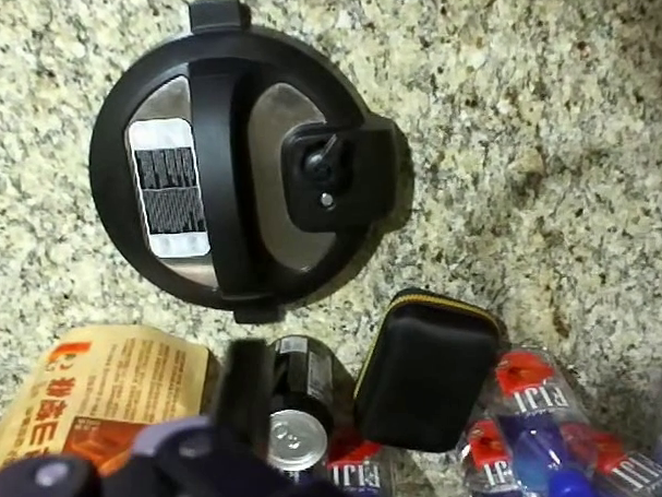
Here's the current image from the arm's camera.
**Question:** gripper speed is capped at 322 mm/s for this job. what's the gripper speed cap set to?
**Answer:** 322 mm/s

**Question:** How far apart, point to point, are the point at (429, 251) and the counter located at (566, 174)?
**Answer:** Around 12.7 centimetres.

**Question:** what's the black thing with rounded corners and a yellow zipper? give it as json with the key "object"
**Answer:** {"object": "zippered case"}

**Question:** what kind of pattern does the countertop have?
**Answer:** it has a speckled, granite-like pattern in cream, grey and darker flecks.

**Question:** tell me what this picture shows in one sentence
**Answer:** a speckled stone counter seen from above, with a round black and metal pressure cooker lid, a black zippered case, a paper bag, a can and some plastic water bottles.

